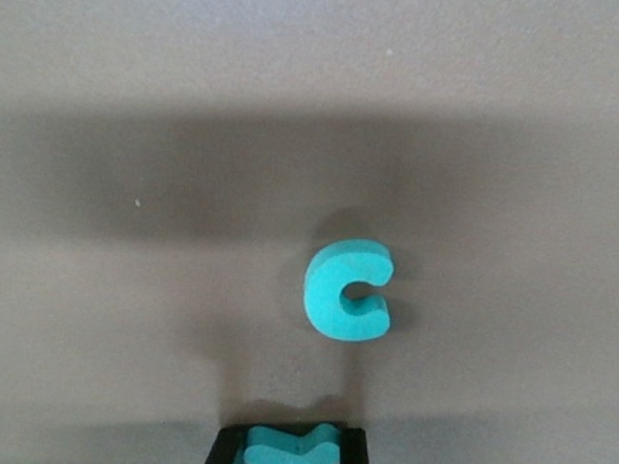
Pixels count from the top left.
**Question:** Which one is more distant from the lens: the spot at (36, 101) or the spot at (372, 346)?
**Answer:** The spot at (372, 346) is the more distant one.

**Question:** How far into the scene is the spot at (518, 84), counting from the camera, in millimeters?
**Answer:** It's about 123 millimeters away.

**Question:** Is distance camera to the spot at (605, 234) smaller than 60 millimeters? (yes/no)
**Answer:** No.

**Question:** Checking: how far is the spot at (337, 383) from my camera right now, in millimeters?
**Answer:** Estimated at 149 millimeters.

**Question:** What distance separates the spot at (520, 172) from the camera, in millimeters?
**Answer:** That's 130 millimeters.

